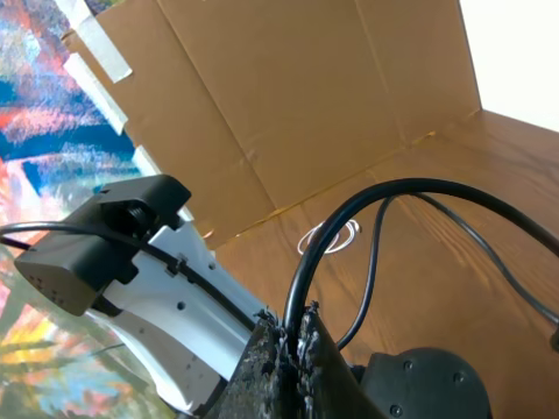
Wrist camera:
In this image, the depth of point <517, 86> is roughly 32 in.
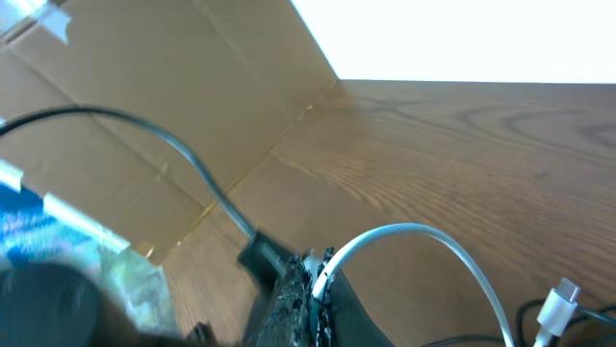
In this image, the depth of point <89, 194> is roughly 30 in.
